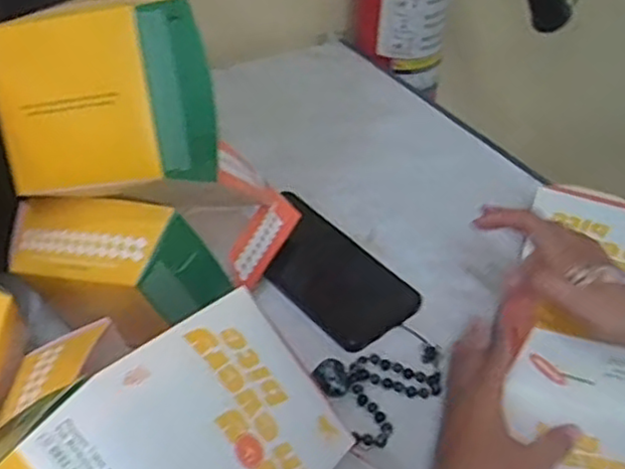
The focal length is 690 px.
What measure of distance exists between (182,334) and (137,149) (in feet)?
0.395

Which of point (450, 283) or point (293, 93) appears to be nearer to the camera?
point (450, 283)

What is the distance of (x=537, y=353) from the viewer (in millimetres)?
443

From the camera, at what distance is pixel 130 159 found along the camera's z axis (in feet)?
1.322

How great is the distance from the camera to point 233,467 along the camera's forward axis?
1.037ft

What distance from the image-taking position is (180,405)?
31.7 centimetres

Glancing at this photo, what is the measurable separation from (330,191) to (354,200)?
2.3 cm

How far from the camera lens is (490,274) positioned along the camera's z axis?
557mm

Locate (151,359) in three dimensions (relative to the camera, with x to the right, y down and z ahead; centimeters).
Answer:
(-7.5, 5.8, 32.3)

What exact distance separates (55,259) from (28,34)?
125mm

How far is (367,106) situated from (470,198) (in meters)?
0.167

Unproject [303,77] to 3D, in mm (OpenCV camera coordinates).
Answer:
(-10, -171, 750)

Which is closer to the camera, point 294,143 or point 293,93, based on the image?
point 294,143

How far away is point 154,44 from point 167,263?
120 millimetres

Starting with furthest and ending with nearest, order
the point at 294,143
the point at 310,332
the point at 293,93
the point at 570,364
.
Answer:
the point at 293,93, the point at 294,143, the point at 310,332, the point at 570,364

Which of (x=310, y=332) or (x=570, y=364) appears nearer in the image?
(x=570, y=364)

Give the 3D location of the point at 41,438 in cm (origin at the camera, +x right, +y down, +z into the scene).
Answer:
(-10.5, 7.9, 27.2)

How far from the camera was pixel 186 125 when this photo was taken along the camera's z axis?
38.1 cm

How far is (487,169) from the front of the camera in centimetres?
65.9

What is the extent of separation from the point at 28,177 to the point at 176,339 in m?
0.134

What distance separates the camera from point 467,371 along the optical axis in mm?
454

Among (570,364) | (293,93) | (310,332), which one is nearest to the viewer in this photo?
(570,364)

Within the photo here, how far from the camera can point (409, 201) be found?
62.3 centimetres
